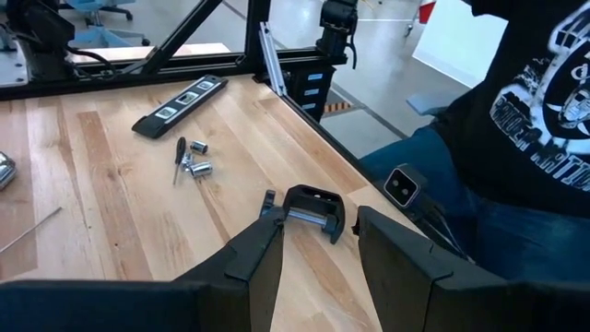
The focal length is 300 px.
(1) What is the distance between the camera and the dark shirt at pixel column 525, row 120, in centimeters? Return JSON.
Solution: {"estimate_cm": 56.1}
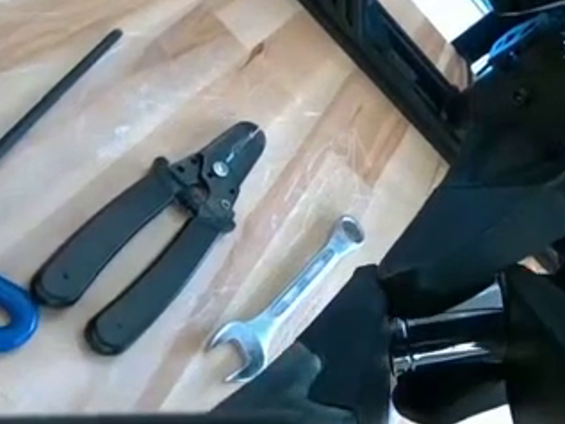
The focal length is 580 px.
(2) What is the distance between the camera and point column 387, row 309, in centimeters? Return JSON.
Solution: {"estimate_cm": 8.7}
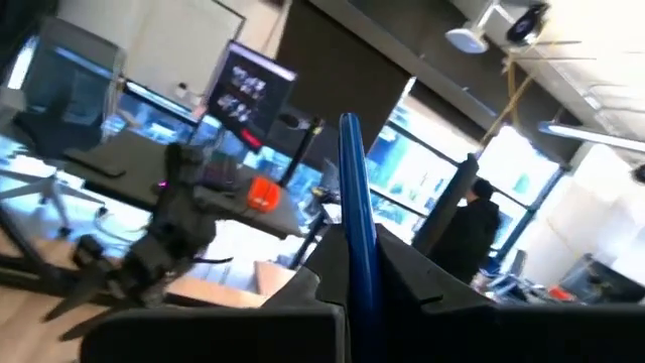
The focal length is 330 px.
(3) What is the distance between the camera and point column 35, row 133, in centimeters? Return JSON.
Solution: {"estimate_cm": 183.7}
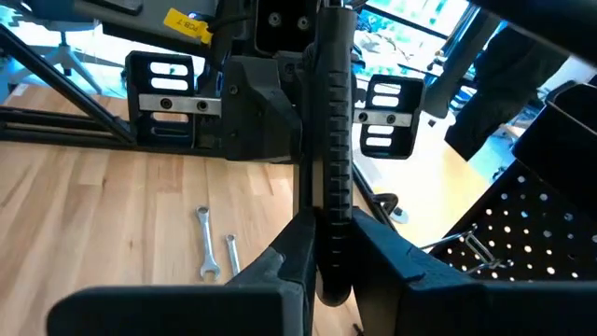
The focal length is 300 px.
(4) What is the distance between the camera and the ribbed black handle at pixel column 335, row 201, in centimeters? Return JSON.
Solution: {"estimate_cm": 9.6}
